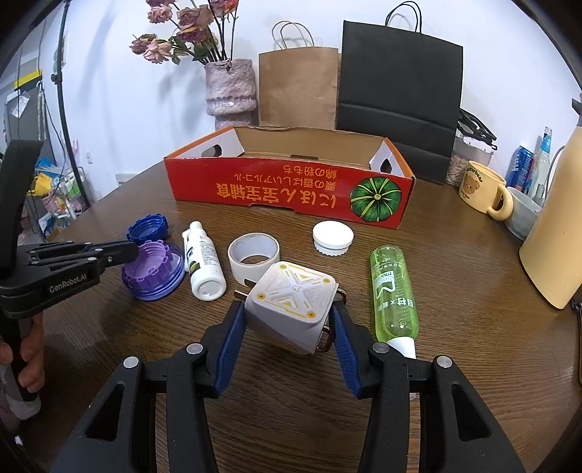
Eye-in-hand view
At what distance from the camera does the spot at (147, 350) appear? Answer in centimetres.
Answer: around 13.3 centimetres
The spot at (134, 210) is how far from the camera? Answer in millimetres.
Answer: around 296 millimetres
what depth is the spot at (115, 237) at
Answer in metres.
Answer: around 0.243 metres
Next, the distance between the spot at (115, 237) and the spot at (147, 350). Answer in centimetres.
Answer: around 19.5 centimetres
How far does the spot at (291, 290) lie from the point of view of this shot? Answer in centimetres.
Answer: around 11.6 centimetres
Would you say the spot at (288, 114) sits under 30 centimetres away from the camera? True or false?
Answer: false
